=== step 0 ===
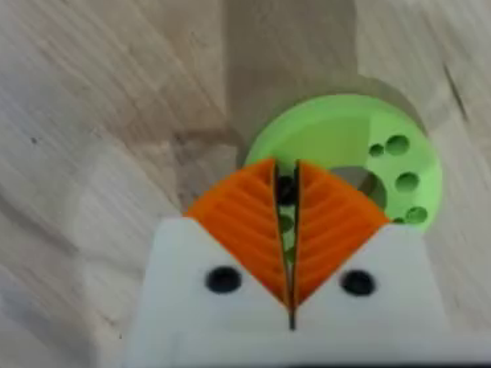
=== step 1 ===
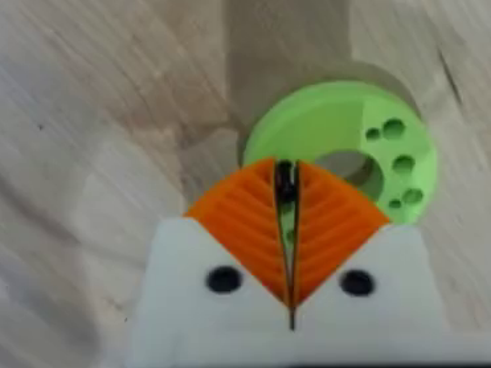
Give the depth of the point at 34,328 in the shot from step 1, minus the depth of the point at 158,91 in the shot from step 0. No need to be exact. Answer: 8 cm.
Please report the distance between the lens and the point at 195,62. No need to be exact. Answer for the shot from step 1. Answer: Around 20 cm.
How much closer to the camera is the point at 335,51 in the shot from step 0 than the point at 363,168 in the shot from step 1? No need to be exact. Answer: 4 cm.
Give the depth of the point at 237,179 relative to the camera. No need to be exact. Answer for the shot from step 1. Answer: Around 18 cm.
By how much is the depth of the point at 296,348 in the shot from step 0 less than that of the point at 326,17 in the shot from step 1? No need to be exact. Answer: 8 cm.
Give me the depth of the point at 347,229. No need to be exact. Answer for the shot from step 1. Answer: Around 16 cm.
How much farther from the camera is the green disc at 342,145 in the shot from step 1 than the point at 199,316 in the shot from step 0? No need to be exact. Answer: 7 cm.
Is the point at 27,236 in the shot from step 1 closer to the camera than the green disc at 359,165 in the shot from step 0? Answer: No.
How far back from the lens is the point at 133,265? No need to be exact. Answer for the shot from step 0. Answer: Around 25 cm.
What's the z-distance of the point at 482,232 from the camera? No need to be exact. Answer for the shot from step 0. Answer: Around 25 cm.
